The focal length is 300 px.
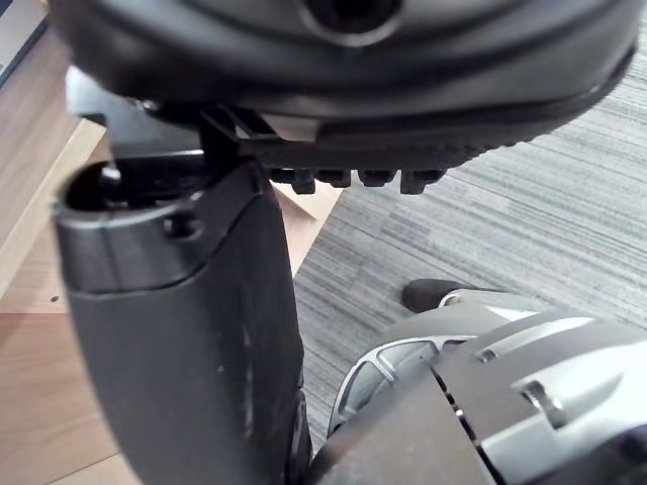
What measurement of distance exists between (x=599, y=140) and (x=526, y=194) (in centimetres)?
16.9

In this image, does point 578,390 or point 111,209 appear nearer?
point 111,209

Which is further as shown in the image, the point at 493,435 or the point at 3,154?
the point at 3,154

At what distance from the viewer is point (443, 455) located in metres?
0.077

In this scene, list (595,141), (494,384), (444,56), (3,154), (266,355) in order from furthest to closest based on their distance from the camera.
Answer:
(595,141) > (3,154) > (494,384) > (266,355) > (444,56)

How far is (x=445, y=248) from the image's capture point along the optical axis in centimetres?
61.4

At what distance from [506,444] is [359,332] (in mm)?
561

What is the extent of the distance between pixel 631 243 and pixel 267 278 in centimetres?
71.4

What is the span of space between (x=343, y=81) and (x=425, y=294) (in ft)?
1.882

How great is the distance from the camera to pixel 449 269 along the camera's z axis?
23.69 inches

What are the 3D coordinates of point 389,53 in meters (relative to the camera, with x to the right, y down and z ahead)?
(0.008, -0.026, 0.041)

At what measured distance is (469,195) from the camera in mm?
624

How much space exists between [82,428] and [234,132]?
1.741ft

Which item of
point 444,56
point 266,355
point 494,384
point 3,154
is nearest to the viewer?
point 444,56

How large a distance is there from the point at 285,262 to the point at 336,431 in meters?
0.076

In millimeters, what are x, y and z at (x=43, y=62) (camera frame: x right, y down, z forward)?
(-248, -161, 257)

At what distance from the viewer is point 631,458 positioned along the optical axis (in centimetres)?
6.5

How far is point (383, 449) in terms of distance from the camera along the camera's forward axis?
88 mm

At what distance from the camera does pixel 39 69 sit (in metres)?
0.257

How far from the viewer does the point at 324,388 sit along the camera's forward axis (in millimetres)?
614

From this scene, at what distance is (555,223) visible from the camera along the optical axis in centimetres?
56.8

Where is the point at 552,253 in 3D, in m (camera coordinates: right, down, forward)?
(0.409, 0.010, 0.559)

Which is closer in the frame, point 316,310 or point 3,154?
point 3,154
